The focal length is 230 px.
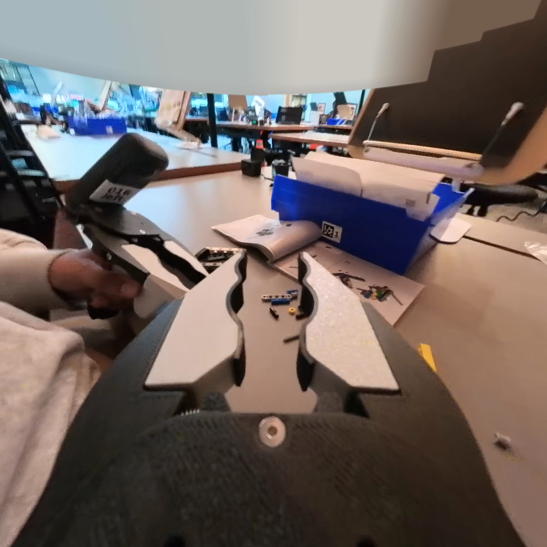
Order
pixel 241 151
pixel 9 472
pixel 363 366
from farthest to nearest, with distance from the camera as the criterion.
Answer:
1. pixel 241 151
2. pixel 9 472
3. pixel 363 366

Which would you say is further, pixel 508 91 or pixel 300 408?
pixel 508 91

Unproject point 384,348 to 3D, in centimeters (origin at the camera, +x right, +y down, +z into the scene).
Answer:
(3.6, 2.4, 7.3)

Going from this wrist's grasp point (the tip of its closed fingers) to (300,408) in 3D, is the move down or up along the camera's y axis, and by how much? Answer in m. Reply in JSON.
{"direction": "down", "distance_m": 0.124}

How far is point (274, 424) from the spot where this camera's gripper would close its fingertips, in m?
0.112

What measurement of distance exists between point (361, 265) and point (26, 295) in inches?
16.01

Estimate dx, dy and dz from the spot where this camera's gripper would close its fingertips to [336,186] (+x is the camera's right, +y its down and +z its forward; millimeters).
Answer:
(98, -122, 207)

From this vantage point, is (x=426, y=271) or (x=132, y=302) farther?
(x=426, y=271)

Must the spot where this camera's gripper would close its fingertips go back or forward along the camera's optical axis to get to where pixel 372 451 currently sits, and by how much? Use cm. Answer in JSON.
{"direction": "back", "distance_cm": 10.6}

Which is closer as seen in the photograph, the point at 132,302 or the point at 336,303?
the point at 336,303

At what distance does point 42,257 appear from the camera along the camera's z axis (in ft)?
0.760

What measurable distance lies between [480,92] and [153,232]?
535 millimetres

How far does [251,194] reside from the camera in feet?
2.198

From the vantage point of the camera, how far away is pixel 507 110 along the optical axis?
0.343 meters

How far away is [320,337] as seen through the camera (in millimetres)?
77

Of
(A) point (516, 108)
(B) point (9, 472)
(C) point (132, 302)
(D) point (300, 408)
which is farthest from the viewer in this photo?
(A) point (516, 108)

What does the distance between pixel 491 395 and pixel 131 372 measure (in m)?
0.278

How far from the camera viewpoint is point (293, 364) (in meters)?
0.219

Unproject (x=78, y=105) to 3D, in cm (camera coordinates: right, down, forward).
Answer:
(-130.7, -112.5, 153.8)

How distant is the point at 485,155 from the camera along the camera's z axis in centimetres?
35.6

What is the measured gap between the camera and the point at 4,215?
742 mm

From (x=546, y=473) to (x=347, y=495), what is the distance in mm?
228

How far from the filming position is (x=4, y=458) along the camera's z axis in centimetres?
11.8

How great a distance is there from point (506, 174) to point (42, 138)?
202.8cm

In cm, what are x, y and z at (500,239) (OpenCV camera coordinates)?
(46.5, -6.9, 47.0)

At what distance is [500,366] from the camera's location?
0.735 ft

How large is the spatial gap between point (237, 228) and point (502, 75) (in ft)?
1.588
